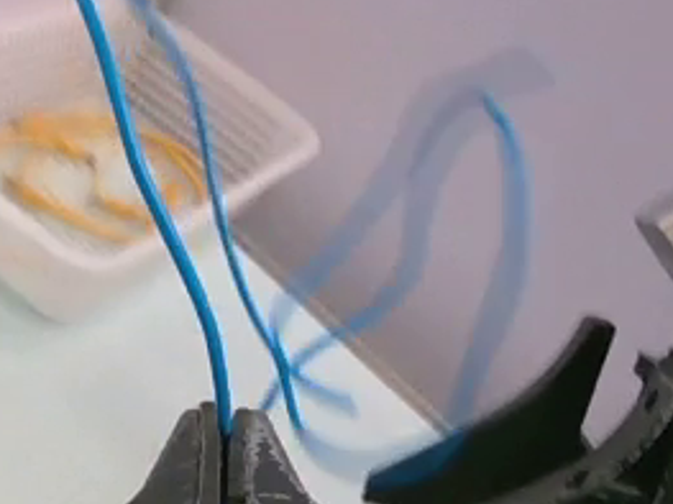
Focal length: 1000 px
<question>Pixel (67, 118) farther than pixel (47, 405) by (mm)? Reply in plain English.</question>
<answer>Measured from the camera, pixel (67, 118) sits behind pixel (47, 405) by 244 mm.</answer>
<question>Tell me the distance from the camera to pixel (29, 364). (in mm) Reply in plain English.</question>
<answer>The range from the camera to pixel (29, 364) is 723 mm.</answer>
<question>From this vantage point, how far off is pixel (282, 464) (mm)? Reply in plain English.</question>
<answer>By my estimate, pixel (282, 464) is 118 mm from the camera.</answer>
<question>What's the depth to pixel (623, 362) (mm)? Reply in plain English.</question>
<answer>By my estimate, pixel (623, 362) is 837 mm from the camera.</answer>
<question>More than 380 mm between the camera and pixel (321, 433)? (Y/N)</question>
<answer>Y.</answer>
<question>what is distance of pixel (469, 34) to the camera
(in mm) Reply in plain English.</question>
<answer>Relative to the camera, pixel (469, 34) sits at a depth of 834 mm.</answer>
